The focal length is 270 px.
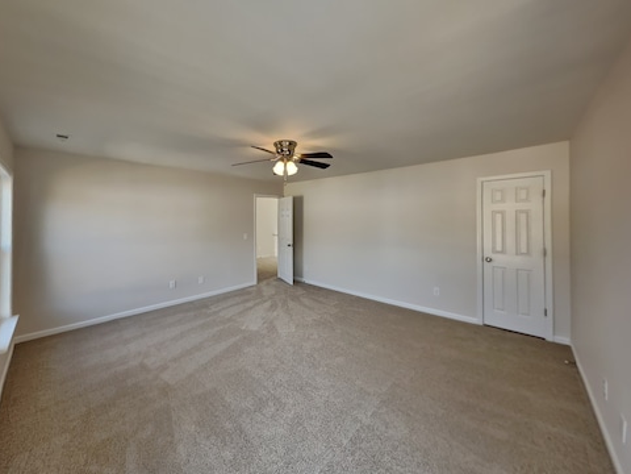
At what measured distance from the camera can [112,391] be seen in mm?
2107

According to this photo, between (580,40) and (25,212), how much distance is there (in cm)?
499

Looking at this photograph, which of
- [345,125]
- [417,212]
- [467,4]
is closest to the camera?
[467,4]

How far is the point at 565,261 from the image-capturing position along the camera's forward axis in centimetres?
333

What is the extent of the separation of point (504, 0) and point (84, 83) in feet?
7.74

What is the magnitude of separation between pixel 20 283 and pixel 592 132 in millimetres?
5800

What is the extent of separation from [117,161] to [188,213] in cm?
127

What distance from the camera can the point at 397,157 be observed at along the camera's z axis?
12.6 ft

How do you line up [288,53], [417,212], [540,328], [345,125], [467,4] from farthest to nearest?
[417,212] > [540,328] > [345,125] > [288,53] > [467,4]

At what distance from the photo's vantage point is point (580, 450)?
5.93ft

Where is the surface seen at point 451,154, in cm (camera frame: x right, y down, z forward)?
(177, -110, 376)

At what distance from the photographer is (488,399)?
2269 mm

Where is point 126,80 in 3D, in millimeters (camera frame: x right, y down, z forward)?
(-1236, -1014, 1644)

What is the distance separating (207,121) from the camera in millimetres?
2323

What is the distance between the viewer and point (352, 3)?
115cm

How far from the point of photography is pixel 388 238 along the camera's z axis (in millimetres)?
4711

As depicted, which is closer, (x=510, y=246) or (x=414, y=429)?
(x=414, y=429)

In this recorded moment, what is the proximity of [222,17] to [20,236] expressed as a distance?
11.8 feet

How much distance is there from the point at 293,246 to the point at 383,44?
15.9 feet

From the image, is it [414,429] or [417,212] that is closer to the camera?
[414,429]

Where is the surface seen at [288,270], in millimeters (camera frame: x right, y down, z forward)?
(-647, 732, 5912)

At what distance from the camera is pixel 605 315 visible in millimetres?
2014

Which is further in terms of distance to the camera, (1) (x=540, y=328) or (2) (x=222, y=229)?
(2) (x=222, y=229)
